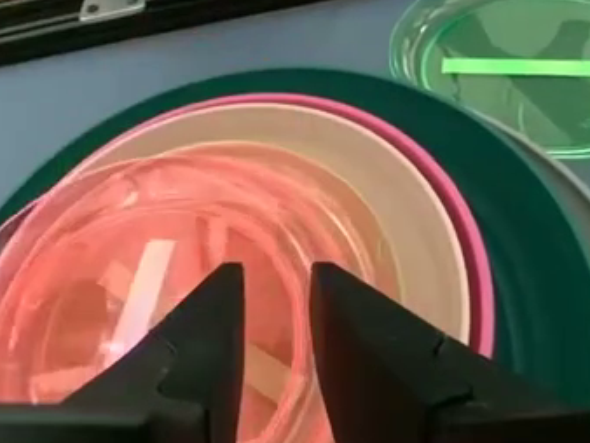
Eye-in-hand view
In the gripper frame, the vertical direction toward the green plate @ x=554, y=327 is down.
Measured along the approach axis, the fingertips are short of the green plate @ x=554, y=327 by 5.7 centimeters.
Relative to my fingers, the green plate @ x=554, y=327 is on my right.
